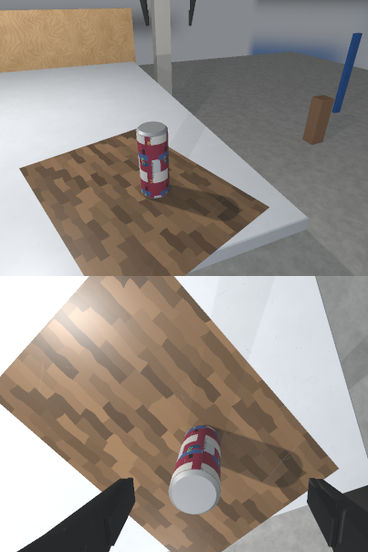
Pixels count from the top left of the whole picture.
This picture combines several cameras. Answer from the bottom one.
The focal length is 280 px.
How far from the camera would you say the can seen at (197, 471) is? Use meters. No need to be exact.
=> 0.28 meters
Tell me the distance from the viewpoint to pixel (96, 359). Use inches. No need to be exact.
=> 16 inches
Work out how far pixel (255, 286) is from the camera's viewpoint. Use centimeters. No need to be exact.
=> 34 centimeters
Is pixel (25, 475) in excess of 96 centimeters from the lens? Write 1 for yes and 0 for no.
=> 0
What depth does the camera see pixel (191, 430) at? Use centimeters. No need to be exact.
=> 39 centimeters
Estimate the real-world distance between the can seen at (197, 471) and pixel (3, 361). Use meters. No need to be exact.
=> 0.32 meters
